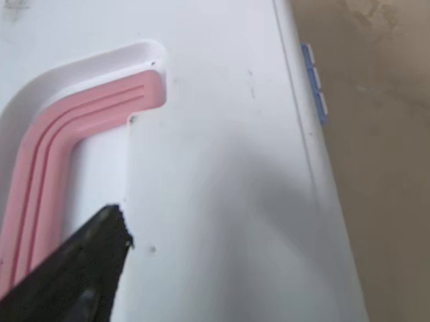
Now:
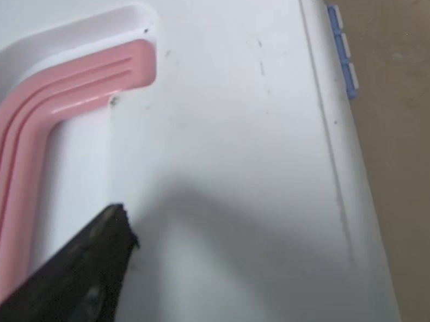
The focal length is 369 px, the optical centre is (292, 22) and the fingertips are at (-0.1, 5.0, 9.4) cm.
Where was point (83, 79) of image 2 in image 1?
[102, 102]
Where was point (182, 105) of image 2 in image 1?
[187, 123]
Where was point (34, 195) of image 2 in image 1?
[62, 200]
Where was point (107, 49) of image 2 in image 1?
[122, 78]
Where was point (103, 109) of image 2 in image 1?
[121, 127]
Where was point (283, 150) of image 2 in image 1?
[269, 157]
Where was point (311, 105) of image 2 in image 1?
[292, 122]
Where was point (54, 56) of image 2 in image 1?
[77, 84]
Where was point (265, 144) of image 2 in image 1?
[255, 153]
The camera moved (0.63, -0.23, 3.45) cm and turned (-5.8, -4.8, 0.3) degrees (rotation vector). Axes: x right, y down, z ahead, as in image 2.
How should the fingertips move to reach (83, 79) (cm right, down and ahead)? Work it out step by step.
In image 1: (102, 102)
Lens distortion: small
With the camera's turn undone = (102, 102) rotated by (5.8, 4.8, -0.3) degrees = (143, 62)
Shift in x = 143 − 83 = 60 px
Pixels from centre = 143 − 292 = -149 px
Depth = (focal length × move right − pixels from centre × move ahead) ÷ shift = (369 × 0.63 − (-149) × 3.45) ÷ 60 = (232.47 − (-514.05)) ÷ 60 = 746.52 ÷ 60 = 12.4 cm
Right of the camera = (x − centre x) × depth ÷ focal length = (83 − 292) × 12.4 ÷ 369 = -7.0 cm
Down from the camera = (y − centre y) × depth ÷ focal length = (79 − 22) × 12.4 ÷ 369 = 1.9 cm
Offset = (right, down, depth) − fingertips = (-7.0, 1.9, 12.4) − (-0.1, 5.0, 9.4) = (-6.9, -3.1, 3.0) cm
Between the fingers? no
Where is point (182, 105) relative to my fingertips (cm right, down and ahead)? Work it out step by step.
In image 1: (187, 123)
Lens distortion: small
With the camera's turn undone = (187, 123) rotated by (5.8, 4.8, -0.3) degrees = (222, 83)
Shift in x = 222 − 182 = 40 px
Pixels from centre = 222 − 292 = -70 px
Depth = (focal length × move right − pixels from centre × move ahead) ÷ shift = (369 × 0.63 − (-70) × 3.45) ÷ 40 = (232.47 − (-241.5)) ÷ 40 = 473.97 ÷ 40 = 11.8 cm
Right of the camera ≈ -3.5 cm
Down from the camera ≈ 2.5 cm
Offset = (right, down, depth) − fingertips = (-3.5, 2.5, 11.8) − (-0.1, 5.0, 9.4) = (-3.4, -2.5, 2.4) cm
Between the fingers? no
